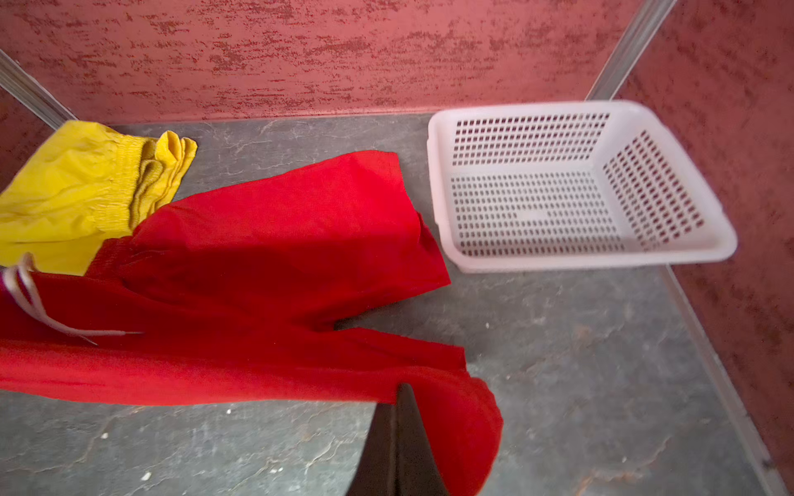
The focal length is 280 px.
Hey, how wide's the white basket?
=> 0.360 meters
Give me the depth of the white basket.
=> 0.494 meters
